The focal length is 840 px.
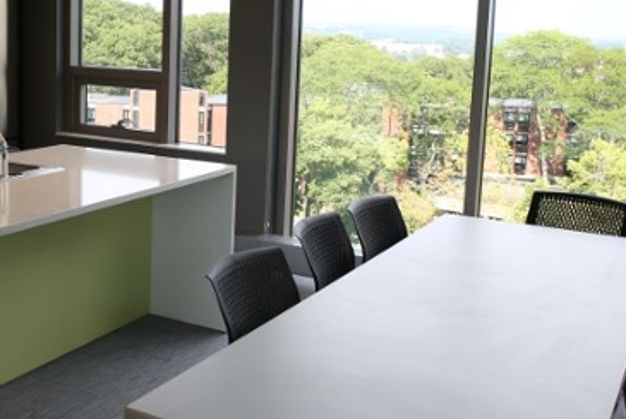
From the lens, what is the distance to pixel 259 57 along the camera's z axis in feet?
18.1

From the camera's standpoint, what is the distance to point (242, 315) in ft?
8.64

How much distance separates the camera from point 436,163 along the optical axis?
17.7 feet

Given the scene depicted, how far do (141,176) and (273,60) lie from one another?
1782 millimetres

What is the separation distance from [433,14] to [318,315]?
3155 mm

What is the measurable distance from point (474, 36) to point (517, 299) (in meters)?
2.65

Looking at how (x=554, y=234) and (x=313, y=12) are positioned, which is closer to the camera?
(x=554, y=234)

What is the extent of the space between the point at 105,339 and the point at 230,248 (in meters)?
0.81

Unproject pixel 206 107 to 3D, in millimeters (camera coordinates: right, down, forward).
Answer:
(-757, -727, 5928)

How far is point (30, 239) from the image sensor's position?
12.4ft

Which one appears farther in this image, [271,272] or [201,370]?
[271,272]

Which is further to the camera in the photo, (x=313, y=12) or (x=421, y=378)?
(x=313, y=12)

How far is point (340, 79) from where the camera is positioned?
18.2ft

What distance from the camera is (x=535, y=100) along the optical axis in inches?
202

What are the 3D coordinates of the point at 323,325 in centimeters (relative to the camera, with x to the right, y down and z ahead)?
(2, 33, 251)

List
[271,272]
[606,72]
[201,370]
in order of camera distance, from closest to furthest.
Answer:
[201,370]
[271,272]
[606,72]

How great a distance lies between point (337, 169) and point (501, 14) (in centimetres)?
142

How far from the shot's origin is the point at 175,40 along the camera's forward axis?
19.4 ft

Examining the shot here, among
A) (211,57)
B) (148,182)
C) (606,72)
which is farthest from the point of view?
(211,57)

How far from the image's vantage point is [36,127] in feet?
21.3

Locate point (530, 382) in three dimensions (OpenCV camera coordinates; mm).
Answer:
(530, 423, 2214)

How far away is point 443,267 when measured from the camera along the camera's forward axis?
324 cm

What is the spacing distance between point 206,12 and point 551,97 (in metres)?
2.35
